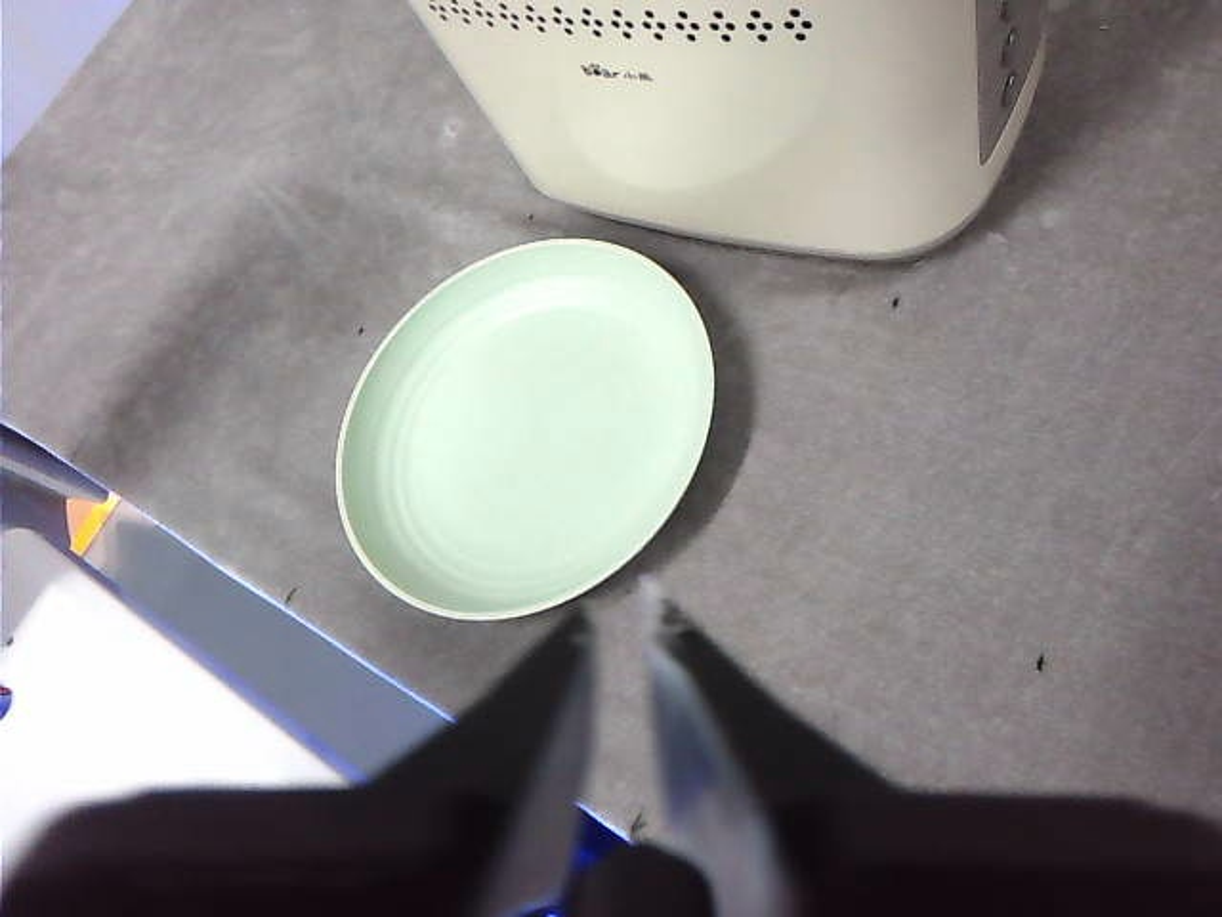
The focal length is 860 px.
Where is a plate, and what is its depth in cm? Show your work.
Position in the image: (524, 434)
Edges: (377, 578), (674, 281)
Apparent size = √((674 − 377)² + (578 − 281)²) = 420 px
True size ≈ 19.8 cm
Distance = focal length × true size / apparent size = 860 × 19.8 / 420 = 40.5 cm
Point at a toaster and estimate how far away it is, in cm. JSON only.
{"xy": [846, 128], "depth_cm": 31.7}
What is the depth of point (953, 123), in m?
0.321
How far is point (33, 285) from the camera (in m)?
0.654
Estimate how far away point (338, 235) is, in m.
0.552
